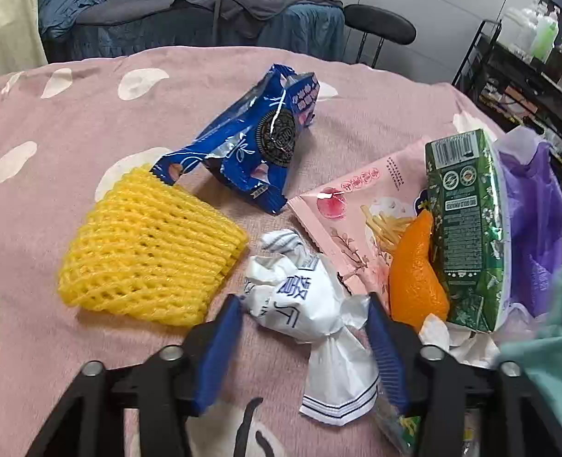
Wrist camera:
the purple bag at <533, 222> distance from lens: 6 inches
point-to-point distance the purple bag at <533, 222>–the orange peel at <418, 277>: 4 inches
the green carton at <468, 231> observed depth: 5 inches
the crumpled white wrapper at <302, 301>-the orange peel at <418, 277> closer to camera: the crumpled white wrapper
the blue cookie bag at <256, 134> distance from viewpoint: 6 inches
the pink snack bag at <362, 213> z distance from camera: 7 inches
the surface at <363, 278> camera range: 6 inches
